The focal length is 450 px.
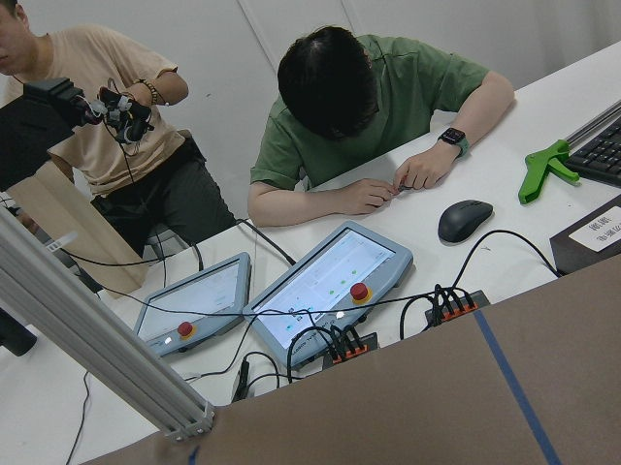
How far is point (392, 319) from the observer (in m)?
0.734

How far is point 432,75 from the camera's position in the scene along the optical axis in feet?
3.534

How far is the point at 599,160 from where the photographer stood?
763mm

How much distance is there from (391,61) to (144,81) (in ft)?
2.497

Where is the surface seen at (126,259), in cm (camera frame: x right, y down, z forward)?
(-51.0, 7.8, 123.8)

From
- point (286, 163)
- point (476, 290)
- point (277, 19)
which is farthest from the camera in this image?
point (277, 19)

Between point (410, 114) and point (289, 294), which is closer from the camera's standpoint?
point (289, 294)

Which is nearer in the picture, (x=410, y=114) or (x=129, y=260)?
(x=410, y=114)

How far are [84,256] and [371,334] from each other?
831mm

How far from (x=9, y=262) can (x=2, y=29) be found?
1.066 meters

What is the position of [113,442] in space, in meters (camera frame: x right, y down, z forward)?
(-0.366, 0.390, 0.825)

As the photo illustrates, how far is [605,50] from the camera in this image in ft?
3.440

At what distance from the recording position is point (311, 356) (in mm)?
720

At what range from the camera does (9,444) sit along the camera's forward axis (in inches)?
38.11

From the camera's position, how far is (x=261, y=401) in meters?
0.590

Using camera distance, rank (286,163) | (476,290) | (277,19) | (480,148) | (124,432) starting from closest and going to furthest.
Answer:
(476,290), (124,432), (480,148), (286,163), (277,19)

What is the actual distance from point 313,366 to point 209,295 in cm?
35.3

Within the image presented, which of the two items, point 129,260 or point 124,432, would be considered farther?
point 129,260

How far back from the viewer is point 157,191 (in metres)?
1.500

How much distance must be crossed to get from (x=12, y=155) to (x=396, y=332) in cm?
93.0

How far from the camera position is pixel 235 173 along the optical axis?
246.6 centimetres

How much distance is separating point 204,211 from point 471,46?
1625 mm

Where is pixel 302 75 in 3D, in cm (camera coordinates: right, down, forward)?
(-1.8, -29.8, 85.5)
